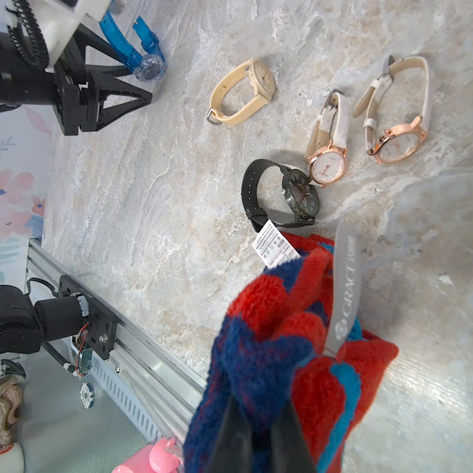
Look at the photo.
Prompt: If the rose-gold watch @ (402, 138) were moved to the other side of the beige watch @ (252, 67), which way would it travel in the picture, left or right?
Response: left

Prompt: Asked to hand over the left-hand one of the two as seen in the picture, which would you give, the rose-gold watch @ (402, 138) or the black watch @ (299, 192)?
Response: the black watch

Prompt: In top-left-origin pixel coordinates, would checking whether the y of the black watch @ (299, 192) is below the y of the beige watch @ (252, 67) numerically return true?
Response: no

